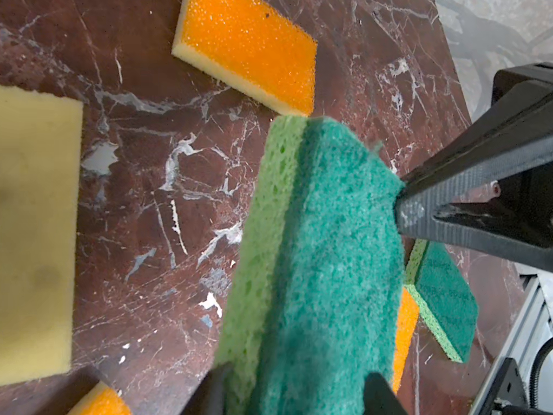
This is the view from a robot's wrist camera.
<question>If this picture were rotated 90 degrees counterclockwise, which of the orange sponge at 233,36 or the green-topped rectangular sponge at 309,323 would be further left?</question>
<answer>the orange sponge</answer>
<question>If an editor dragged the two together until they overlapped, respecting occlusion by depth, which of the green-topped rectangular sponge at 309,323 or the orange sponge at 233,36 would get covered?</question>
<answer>the orange sponge</answer>
